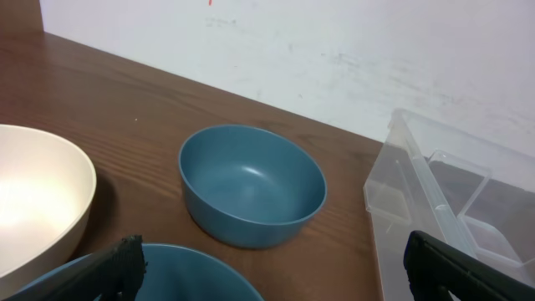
front-most of the blue bowl at pixel (255, 184), the white bowl at pixel (47, 170): the white bowl
the blue bowl at pixel (255, 184) span across: 6.4 in
